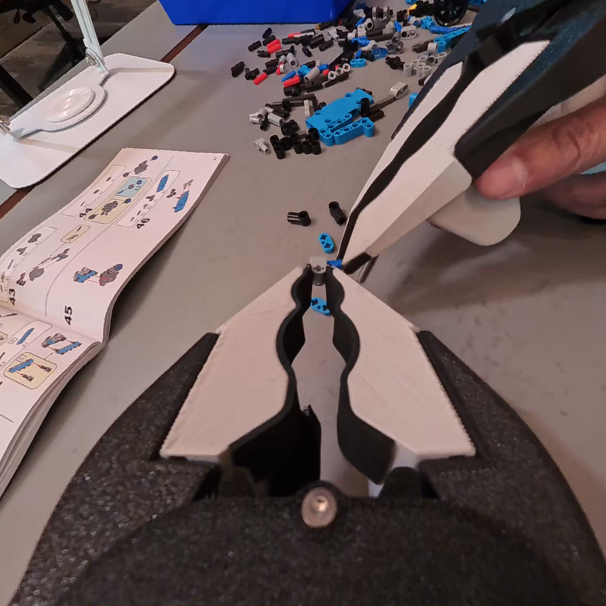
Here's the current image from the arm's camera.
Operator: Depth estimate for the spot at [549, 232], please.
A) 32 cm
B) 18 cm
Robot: B
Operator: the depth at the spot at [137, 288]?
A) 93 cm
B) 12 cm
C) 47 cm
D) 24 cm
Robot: D
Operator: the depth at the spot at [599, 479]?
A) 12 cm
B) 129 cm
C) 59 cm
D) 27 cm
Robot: A
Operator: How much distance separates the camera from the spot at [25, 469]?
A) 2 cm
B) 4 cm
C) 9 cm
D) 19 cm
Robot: D
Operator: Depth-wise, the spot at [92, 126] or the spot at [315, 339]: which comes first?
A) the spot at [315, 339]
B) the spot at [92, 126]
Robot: A
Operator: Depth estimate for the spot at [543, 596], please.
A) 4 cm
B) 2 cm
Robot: A
